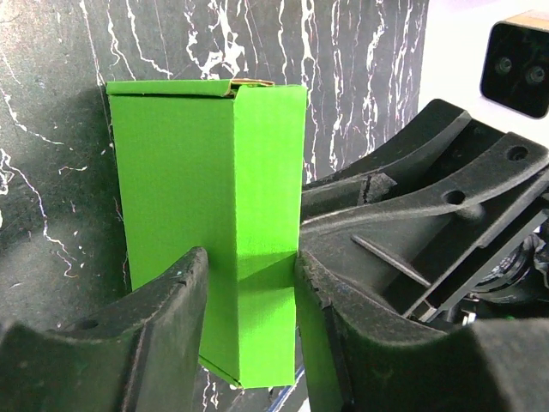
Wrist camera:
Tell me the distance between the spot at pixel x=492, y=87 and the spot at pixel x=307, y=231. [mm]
Somewhere around 138mm.
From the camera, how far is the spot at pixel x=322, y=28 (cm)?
About 32.5cm from the camera.
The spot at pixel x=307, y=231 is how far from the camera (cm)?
It's 15.5cm away.
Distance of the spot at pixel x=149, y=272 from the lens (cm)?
The depth is 17.4cm.
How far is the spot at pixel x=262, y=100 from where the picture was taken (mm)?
Looks like 120mm.
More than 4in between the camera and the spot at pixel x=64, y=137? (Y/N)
Y
